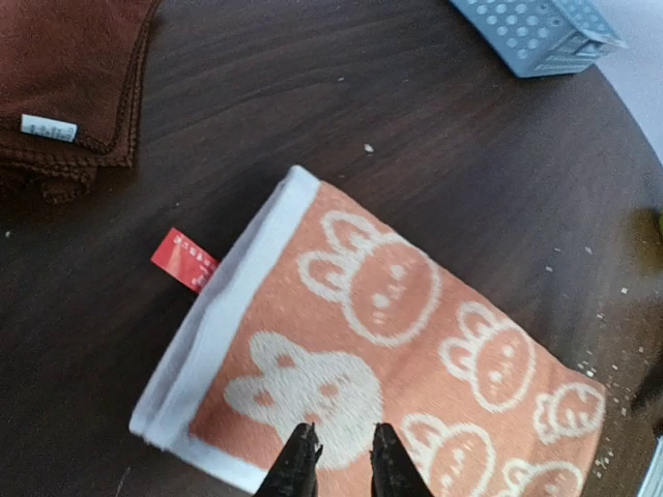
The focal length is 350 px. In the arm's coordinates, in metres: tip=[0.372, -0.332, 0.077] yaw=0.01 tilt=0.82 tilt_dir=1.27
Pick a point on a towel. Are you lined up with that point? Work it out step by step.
Towel: pixel (73, 56)
Spot straight below the gripper: (305, 419)
Offset right in the picture ≈ -0.131 m
Offset up in the picture ≈ 0.144 m
Picture right, in the arm's axes = (cos(yaw), sin(yaw)) = (cos(0.01), sin(0.01)) = (1.000, 0.010)
Picture up, in the arm's axes = (-sin(yaw), cos(yaw)) = (-0.010, 1.000)
Move = offset right * picture right + offset up * picture up = -0.131 * (1.000, 0.010) + 0.144 * (-0.010, 1.000) = (-0.132, 0.143) m
Goal = tip + move = (0.372, -0.332) + (-0.132, 0.143) = (0.240, -0.189) m
Length of the move = sqrt((-0.132)^2 + 0.143^2) = 0.195 m
Lined up (within 0.02 m)? 0.195 >= 0.02, so no
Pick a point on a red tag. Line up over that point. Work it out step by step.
Red tag: pixel (178, 256)
Spot straight below the gripper: (305, 419)
Offset right in the picture ≈ -0.057 m
Offset up in the picture ≈ 0.062 m
Picture right, in the arm's axes = (cos(yaw), sin(yaw)) = (cos(0.01), sin(0.01)) = (1.000, 0.010)
Picture up, in the arm's axes = (-sin(yaw), cos(yaw)) = (-0.010, 1.000)
Move = offset right * picture right + offset up * picture up = -0.057 * (1.000, 0.010) + 0.062 * (-0.010, 1.000) = (-0.058, 0.061) m
Goal = tip + move = (0.372, -0.332) + (-0.058, 0.061) = (0.314, -0.271) m
Length of the move = sqrt((-0.058)^2 + 0.061^2) = 0.084 m
Lined up to begin with (within 0.02 m)? 0.084 >= 0.02, so no
